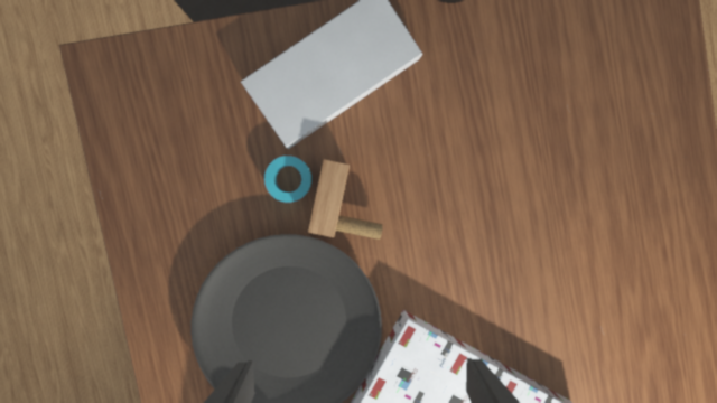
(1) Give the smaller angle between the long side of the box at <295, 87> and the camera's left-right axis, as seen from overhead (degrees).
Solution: 34
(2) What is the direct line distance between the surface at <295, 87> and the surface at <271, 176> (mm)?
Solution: 104
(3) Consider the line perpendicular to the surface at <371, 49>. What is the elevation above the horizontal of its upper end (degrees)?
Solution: 90
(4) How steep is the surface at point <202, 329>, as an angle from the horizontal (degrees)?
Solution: 33
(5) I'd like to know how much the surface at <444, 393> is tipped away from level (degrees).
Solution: 0
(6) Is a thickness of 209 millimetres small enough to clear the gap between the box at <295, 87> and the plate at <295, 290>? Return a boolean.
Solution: False
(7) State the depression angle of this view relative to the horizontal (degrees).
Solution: 86
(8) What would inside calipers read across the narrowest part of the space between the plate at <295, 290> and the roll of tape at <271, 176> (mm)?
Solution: 38
